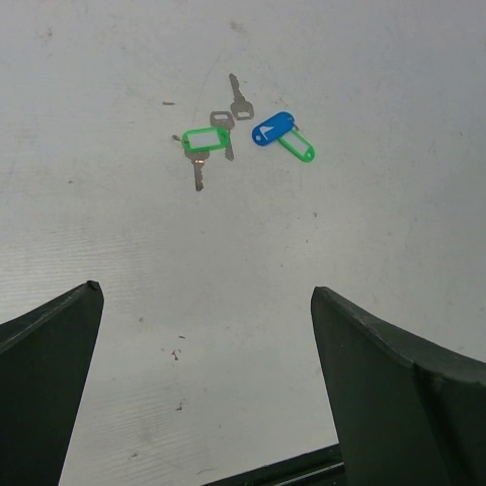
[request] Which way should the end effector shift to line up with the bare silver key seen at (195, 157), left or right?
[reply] left
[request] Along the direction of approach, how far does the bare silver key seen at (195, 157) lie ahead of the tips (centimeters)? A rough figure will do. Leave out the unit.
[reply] 23
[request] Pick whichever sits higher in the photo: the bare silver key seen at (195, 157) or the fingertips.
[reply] the bare silver key seen at (195, 157)
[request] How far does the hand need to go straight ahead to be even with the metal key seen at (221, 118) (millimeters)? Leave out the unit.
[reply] 274
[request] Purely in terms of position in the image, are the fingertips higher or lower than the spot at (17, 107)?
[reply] lower
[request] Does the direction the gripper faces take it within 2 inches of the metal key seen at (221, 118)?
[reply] no
